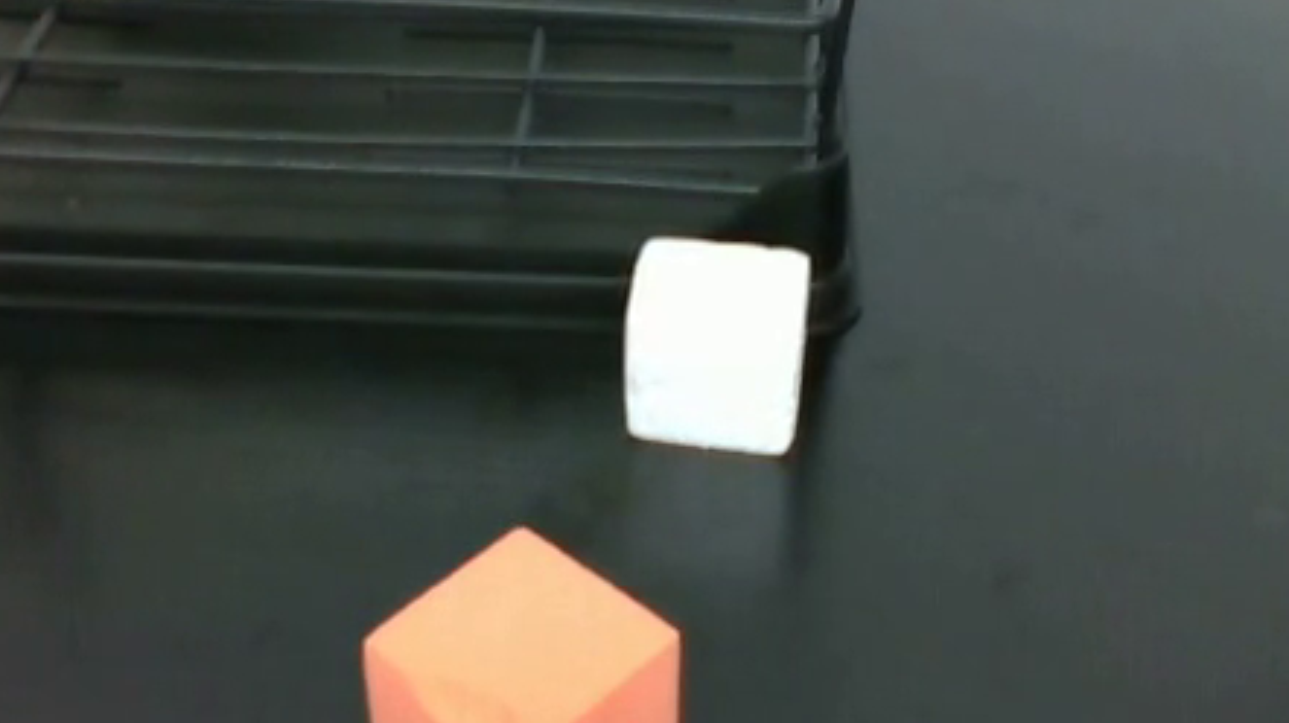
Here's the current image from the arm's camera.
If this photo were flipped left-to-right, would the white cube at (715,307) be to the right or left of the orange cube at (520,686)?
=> left
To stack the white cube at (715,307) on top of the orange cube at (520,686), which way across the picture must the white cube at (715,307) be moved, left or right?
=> left
